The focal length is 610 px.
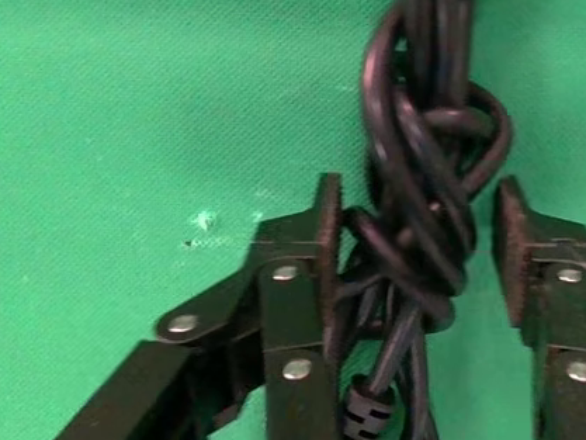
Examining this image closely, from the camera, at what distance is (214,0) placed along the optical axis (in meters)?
0.175

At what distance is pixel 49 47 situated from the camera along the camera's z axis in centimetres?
18.6

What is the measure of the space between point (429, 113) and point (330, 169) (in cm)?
4.5

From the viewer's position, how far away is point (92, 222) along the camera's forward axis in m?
0.198

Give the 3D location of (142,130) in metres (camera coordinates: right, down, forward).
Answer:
(-0.043, -0.027, 0.188)

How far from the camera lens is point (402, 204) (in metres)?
0.143

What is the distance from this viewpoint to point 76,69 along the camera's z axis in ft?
0.611

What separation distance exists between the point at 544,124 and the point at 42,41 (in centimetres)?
14.7

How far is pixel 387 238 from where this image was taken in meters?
0.149

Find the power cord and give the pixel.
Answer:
[425, 148]

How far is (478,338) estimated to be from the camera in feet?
0.620

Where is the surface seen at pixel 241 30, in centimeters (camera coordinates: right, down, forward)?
(-1.4, -5.4, 17.6)

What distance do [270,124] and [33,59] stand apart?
0.071 meters

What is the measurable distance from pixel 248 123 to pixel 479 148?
0.068m

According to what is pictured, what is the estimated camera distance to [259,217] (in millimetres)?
188
